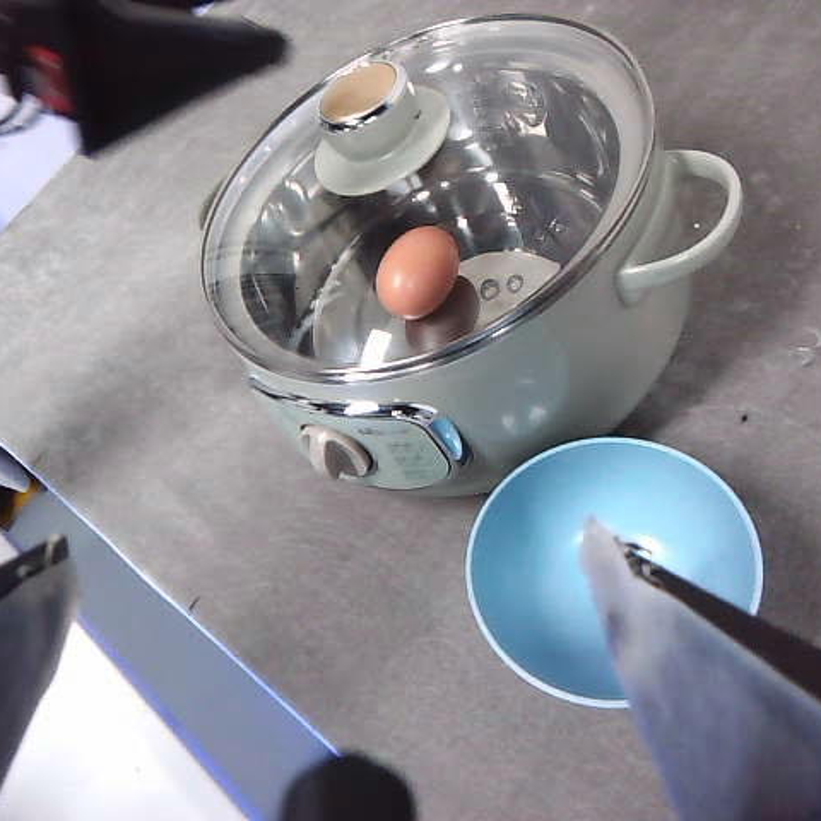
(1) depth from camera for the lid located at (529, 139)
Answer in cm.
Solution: Close to 42.4cm.
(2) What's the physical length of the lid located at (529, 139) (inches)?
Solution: I'd put the lid located at (529, 139) at 9.2in.
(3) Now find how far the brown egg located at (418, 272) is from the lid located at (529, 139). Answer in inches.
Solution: 3.7in or so.
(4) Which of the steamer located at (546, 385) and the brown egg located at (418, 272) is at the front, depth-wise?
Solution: the steamer
